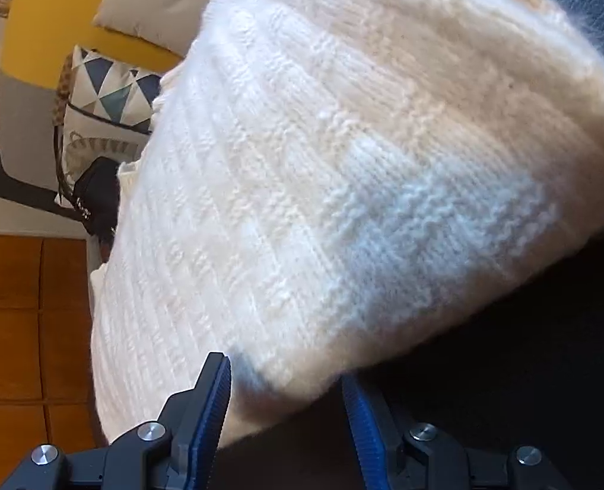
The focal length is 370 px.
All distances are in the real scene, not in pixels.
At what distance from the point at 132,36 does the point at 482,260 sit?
858 mm

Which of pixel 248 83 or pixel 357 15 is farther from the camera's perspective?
pixel 248 83

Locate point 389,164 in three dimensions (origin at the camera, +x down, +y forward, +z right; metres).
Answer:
(-0.020, 0.088, 0.022)

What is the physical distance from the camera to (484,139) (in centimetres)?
6.9

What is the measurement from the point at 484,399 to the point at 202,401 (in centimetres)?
7.7

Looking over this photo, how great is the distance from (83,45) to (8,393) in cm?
118.9

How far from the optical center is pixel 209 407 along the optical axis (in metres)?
0.088

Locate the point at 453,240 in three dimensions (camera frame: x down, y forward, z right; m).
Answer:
(-0.001, 0.077, 0.034)

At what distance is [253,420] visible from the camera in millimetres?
133

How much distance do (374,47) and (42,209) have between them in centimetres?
133.8

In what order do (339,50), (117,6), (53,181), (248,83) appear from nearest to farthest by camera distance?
(339,50), (248,83), (117,6), (53,181)

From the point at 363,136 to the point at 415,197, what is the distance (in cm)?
2.2

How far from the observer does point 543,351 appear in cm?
7.5

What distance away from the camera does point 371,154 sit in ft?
0.298

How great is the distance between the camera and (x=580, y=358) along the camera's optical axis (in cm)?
6.6

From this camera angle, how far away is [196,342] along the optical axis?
0.153 m

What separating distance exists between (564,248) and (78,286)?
1688 millimetres

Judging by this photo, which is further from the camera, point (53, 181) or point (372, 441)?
point (53, 181)

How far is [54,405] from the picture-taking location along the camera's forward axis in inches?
39.60

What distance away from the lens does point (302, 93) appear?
0.109 meters

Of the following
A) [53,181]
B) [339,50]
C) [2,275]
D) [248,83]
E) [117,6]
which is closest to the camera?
[339,50]

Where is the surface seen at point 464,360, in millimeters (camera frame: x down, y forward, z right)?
(32, 91, 46)

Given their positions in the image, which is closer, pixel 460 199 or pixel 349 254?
pixel 460 199
